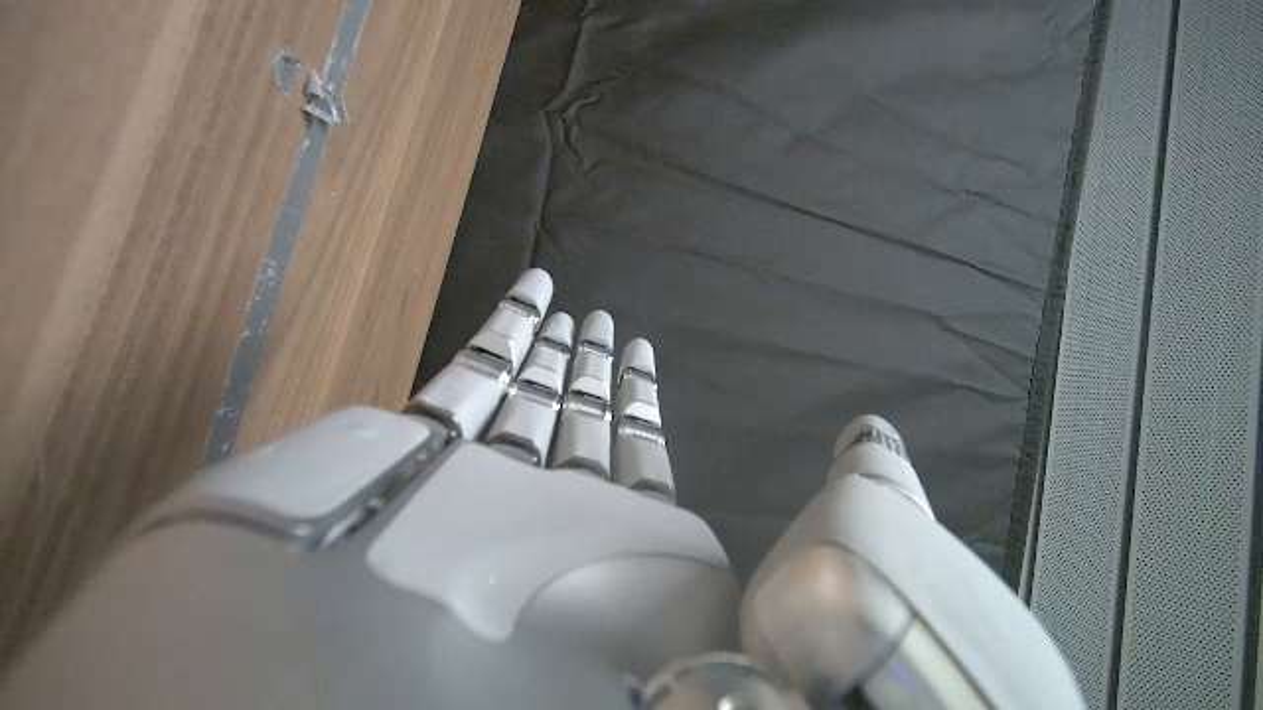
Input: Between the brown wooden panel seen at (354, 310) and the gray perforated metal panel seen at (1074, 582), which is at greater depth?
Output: The more distant is the gray perforated metal panel.
